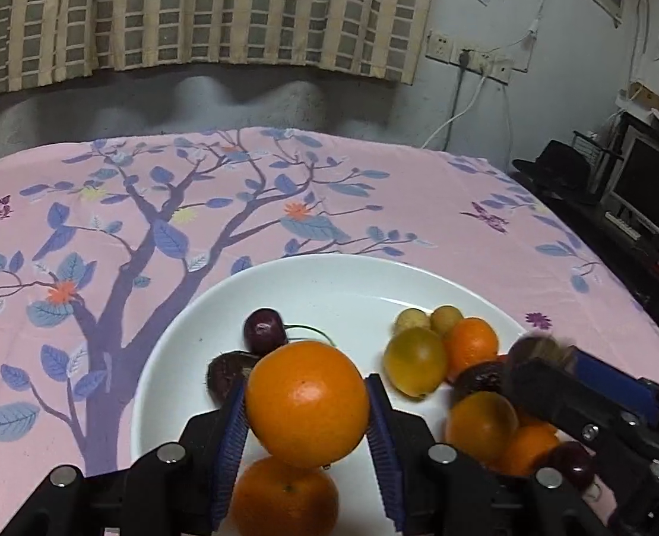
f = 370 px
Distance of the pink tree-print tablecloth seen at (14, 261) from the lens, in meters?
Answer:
approx. 0.232m
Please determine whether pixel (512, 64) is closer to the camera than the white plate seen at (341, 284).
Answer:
no
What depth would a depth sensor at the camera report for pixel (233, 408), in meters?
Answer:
approx. 0.095m
